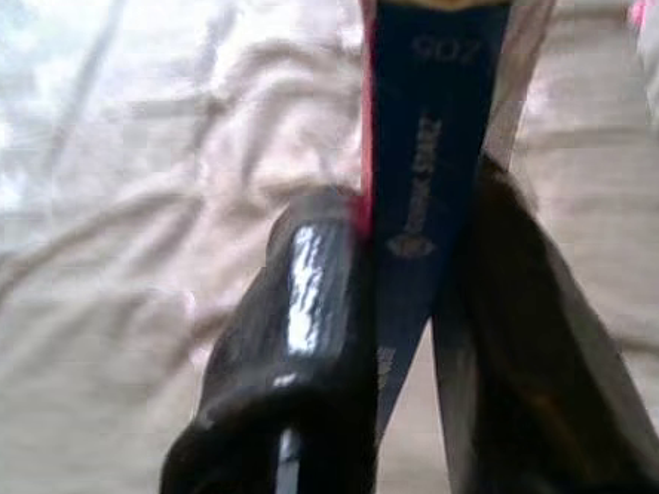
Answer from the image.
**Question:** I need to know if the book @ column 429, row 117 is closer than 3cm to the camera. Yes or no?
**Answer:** no

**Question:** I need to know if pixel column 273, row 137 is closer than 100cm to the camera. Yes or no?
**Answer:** yes

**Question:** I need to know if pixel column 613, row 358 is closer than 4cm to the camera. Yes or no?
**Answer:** no

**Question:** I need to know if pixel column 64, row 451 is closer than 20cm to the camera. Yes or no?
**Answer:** no

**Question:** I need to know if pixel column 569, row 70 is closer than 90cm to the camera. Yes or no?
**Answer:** yes

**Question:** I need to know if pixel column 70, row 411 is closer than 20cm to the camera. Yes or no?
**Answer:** no

